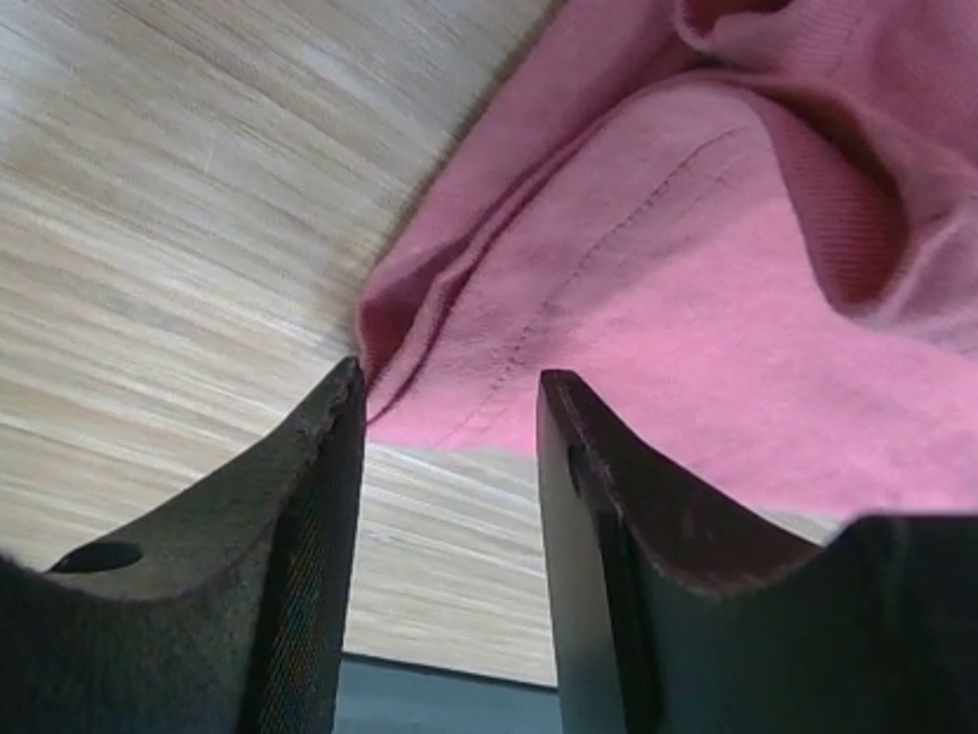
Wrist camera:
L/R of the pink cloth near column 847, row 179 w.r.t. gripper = right
